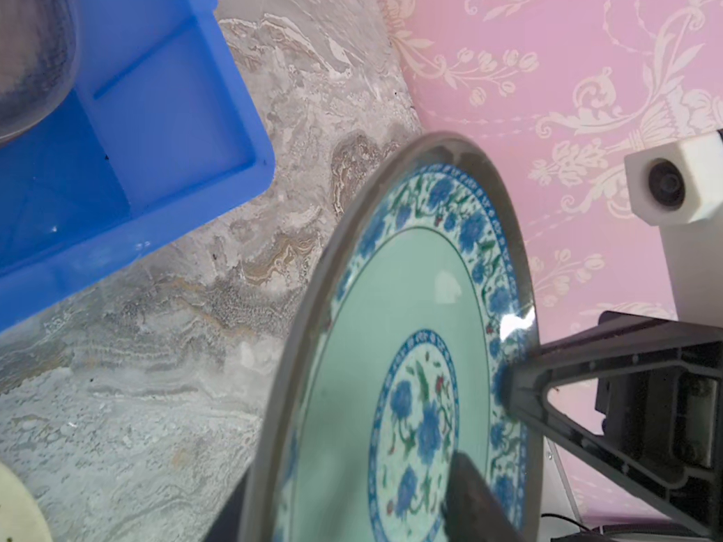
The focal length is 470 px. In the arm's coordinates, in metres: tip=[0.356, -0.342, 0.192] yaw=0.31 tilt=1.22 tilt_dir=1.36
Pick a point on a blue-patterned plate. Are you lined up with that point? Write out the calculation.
Blue-patterned plate: pixel (416, 315)
Spot straight below the gripper: (346, 477)
Gap right in the image ≈ 0.020 m
Gap up in the image ≈ 0.035 m
Image right, in the arm's axes = (cos(yaw), sin(yaw)) = (cos(0.31), sin(0.31)) = (0.952, 0.305)
Image up, in the arm's axes = (-sin(yaw), cos(yaw)) = (-0.305, 0.952)
Move = gap right × image right + gap up × image up = 0.020 × (0.952, 0.305) + 0.035 × (-0.305, 0.952) = (0.008, 0.039) m
Target = tip + move = (0.356, -0.342) + (0.008, 0.039) = (0.364, -0.303) m
Length of the move = √(0.008² + 0.039²) = 0.040 m
Lined up (within 0.02 m)? 0.040 ≥ 0.02, so no
